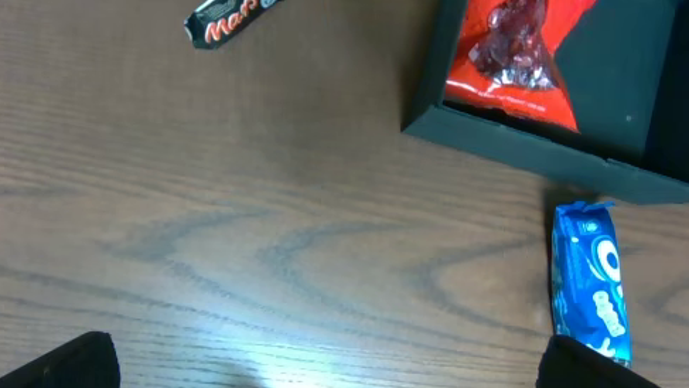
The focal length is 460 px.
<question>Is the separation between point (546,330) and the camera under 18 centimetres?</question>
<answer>No.</answer>
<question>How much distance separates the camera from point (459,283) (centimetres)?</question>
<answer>Estimated at 36.0 centimetres.</answer>
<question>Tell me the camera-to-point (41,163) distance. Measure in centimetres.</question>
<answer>Looks like 32.9 centimetres.</answer>
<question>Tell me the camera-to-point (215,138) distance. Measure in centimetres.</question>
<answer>I'd say 34.6 centimetres.</answer>
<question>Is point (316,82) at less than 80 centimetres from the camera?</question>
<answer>Yes.</answer>
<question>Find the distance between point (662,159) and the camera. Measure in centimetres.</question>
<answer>Its depth is about 35.9 centimetres.</answer>
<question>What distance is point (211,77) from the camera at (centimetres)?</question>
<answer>Roughly 34.9 centimetres.</answer>
